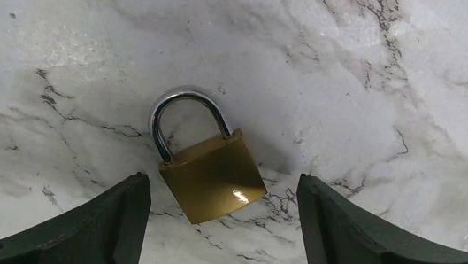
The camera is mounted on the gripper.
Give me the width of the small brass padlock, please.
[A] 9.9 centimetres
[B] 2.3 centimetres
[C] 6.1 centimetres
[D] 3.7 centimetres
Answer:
D
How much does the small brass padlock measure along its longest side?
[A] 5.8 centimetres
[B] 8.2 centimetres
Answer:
A
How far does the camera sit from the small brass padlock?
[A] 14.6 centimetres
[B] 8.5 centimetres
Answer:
A
